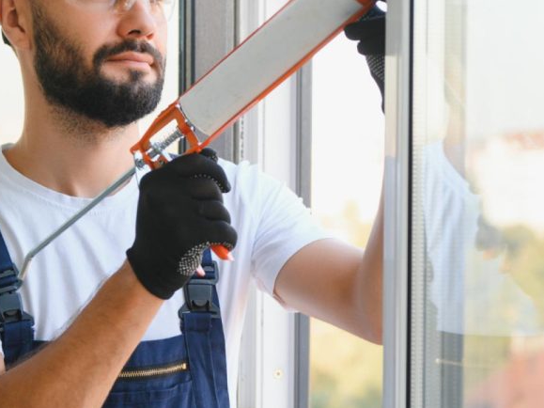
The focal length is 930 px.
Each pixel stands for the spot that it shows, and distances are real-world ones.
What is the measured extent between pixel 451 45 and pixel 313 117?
1.17 meters

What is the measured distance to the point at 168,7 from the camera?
5.02ft

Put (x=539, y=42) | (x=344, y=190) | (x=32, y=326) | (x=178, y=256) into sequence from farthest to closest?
(x=344, y=190), (x=32, y=326), (x=178, y=256), (x=539, y=42)

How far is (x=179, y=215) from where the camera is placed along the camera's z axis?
118 cm

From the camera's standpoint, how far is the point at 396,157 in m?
0.78

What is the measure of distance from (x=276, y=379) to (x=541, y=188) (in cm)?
139

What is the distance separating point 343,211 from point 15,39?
0.62 m

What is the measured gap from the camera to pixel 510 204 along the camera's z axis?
620mm

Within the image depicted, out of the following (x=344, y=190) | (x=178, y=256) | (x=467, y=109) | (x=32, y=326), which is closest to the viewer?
(x=467, y=109)

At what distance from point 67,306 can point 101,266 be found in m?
0.08

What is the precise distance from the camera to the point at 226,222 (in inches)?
48.3

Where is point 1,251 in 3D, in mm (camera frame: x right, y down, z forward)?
(-378, 67, 1375)

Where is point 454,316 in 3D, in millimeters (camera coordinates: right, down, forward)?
(139, 86, 705)

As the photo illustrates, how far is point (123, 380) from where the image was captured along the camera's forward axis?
1390 millimetres

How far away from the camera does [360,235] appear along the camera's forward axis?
1.65 metres

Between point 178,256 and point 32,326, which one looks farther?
point 32,326

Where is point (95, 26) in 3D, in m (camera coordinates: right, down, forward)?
(-0.27, -0.27, 1.47)

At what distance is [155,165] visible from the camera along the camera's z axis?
1.28 meters

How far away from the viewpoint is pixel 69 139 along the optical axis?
1.55 m

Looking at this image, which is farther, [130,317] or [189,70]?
[189,70]

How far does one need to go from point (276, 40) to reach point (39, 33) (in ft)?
1.86

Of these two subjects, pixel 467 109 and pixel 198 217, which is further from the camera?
pixel 198 217

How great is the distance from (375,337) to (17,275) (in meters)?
0.51
